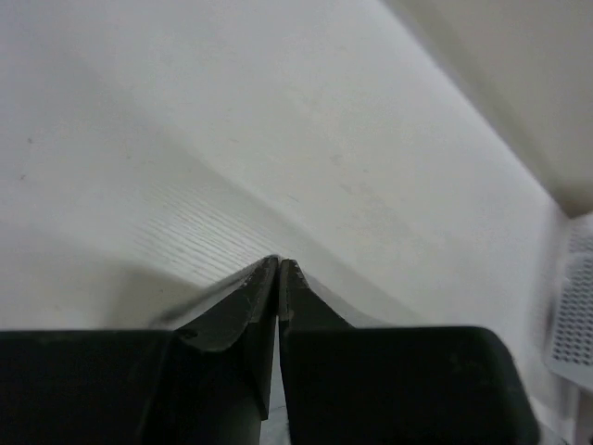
Estimate how far from the lens point (361, 322) is. Give it in m.
Answer: About 0.379 metres.
Estimate how far from the lens point (325, 279) is. Give it in m.
Answer: About 0.356 metres.
Estimate how far from the lens point (438, 322) is. Give it in m.
Answer: About 0.448 metres.
Estimate how far from the lens point (568, 145) is. Give it in m.
Answer: About 0.552 metres.
Estimate how far from the lens point (68, 120) is. Give it in m.
Answer: About 0.245 metres.
Estimate how far from the lens point (366, 324) is. Give it in m.
Answer: About 0.382 metres.
Can you tell how far point (60, 205) is from the camera? Give it in m.
Answer: About 0.241 metres.
